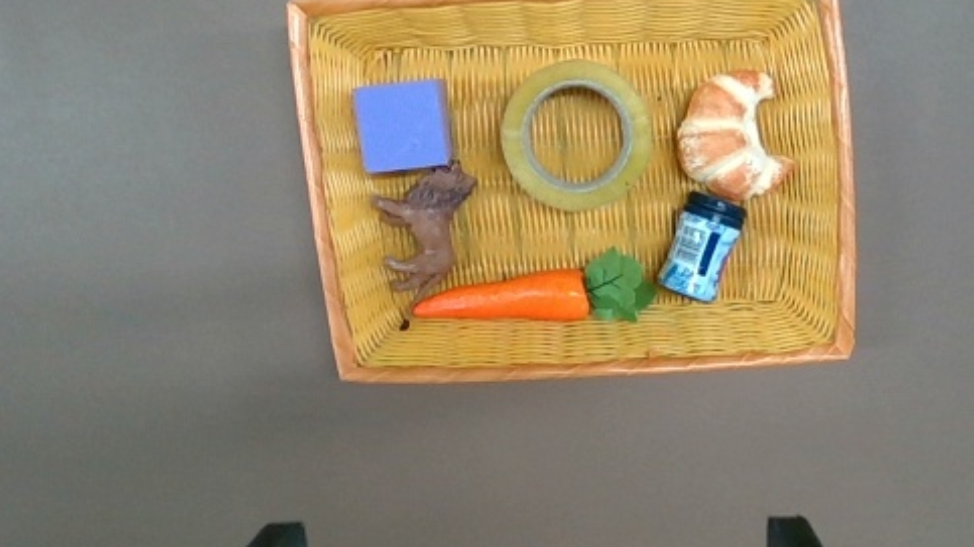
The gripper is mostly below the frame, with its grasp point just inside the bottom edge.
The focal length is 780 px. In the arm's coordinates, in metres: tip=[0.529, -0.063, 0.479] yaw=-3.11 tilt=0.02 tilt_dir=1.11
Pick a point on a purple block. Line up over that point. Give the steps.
Purple block: at (400, 118)
Spot straight below the gripper: (578, 240)
Error right in the picture ≈ -0.124 m
Error up in the picture ≈ 0.099 m
Picture right, in the arm's axes = (cos(yaw), sin(yaw)) = (cos(-3.11), sin(-3.11)) = (-1.000, -0.032)
Picture up, in the arm's axes = (-sin(yaw), cos(yaw)) = (0.032, -1.000)
Move = error right * picture right + error up * picture up = -0.124 * (-1.000, -0.032) + 0.099 * (0.032, -1.000) = (0.127, -0.095) m
New position = tip + move = (0.529, -0.063) + (0.127, -0.095) = (0.656, -0.158) m
Distance to move = sqrt(0.127^2 + (-0.095)^2) = 0.159 m
Lined up before the move (within 0.02 m)? 0.159 >= 0.02, so no
